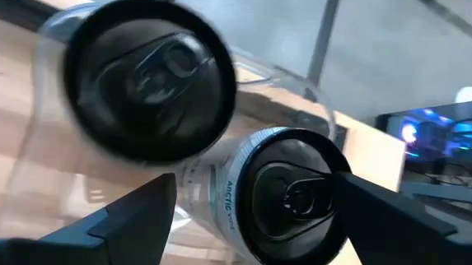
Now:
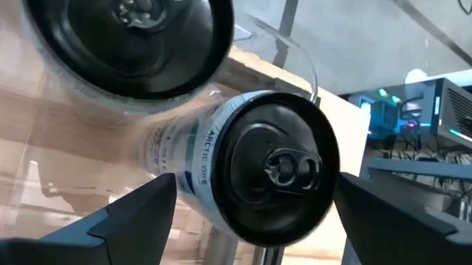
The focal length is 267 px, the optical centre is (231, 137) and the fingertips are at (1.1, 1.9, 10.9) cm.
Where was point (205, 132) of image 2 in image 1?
[224, 181]
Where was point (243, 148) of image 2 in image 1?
[261, 189]
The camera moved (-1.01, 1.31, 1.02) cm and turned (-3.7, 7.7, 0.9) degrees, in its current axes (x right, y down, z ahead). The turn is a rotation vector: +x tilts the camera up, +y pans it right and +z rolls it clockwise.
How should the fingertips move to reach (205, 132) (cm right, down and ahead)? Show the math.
Match in image 1: (224, 181)
Lens distortion: small
Corrected for the turn = (224, 181) rotated by (3.7, -7.7, -0.9) degrees = (189, 164)
Disparity in y = 164 − 132 = 32 px
Pixels from centre = 164 − 137 = 27 px
Depth = (focal length × move down − pixels from centre × move ahead) ÷ disparity = (267 × 1.31 − 27 × 1.02) ÷ 32 = (349.77 − 27.54) ÷ 32 = 322.23 ÷ 32 = 10.1 cm
Right of the camera = (x − centre x) × depth ÷ focal length = (205 − 231) × 10.1 ÷ 267 = -1.0 cm
Down from the camera = (y − centre y) × depth ÷ focal length = (132 − 137) × 10.1 ÷ 267 = -0.2 cm
Offset = (right, down, depth) − fingertips = (-1.0, -0.2, 10.1) − (1.1, 1.9, 10.9) = (-2.1, -2.1, -0.8) cm
Between the fingers? no
